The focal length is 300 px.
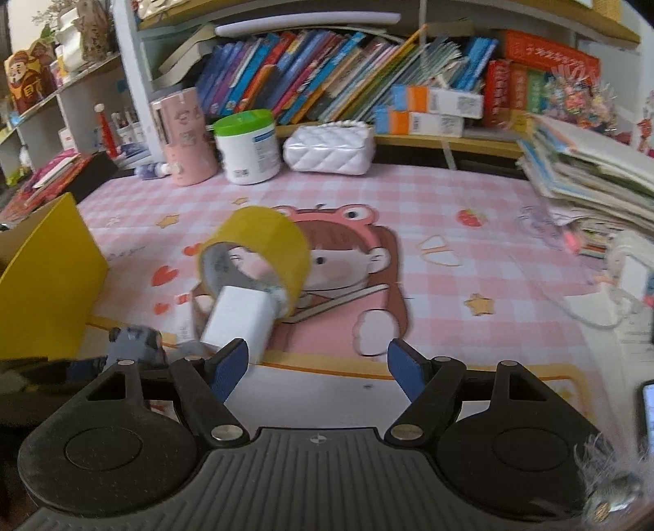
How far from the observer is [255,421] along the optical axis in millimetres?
189

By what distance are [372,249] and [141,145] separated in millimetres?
762

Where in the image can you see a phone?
(648, 413)

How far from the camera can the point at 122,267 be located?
0.336 m

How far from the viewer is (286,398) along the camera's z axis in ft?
0.658

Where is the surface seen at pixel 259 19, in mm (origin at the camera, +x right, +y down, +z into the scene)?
(-95, -427, 381)

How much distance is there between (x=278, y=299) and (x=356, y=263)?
0.307 feet

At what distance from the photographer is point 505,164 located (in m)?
0.421

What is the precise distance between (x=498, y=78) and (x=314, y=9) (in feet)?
1.120

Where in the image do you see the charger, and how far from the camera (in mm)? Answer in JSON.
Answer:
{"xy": [239, 323], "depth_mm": 216}

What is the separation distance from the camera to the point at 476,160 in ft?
1.422

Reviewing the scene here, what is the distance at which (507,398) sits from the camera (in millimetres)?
62

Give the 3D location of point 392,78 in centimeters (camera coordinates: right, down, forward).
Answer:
(13.0, -32.9, 43.4)

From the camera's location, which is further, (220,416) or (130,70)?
(130,70)

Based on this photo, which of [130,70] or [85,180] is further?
[85,180]

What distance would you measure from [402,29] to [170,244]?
511 mm

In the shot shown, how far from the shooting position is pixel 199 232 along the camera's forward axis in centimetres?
36.8

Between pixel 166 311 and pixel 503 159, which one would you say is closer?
pixel 166 311

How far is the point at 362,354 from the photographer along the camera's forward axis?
22.1 centimetres
